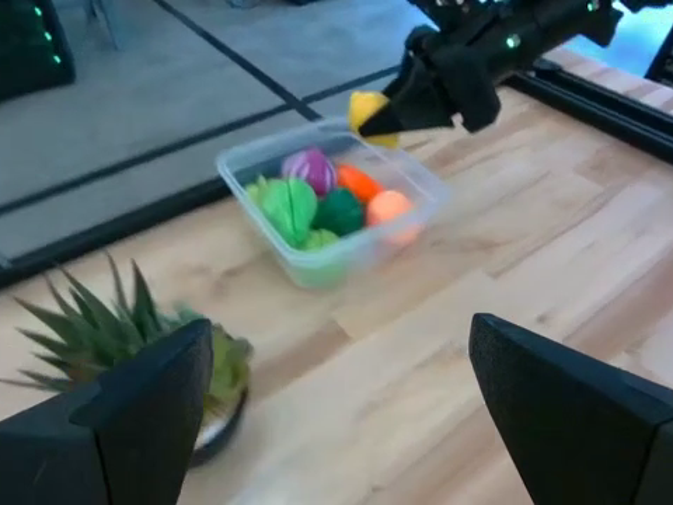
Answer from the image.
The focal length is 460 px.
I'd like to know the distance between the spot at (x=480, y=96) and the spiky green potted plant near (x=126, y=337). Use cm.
29 cm

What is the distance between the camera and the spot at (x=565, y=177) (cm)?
56 cm

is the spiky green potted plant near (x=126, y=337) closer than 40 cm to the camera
yes

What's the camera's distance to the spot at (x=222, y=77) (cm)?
252 cm

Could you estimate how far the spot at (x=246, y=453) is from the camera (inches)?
12 in

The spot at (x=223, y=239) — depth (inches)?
18 in

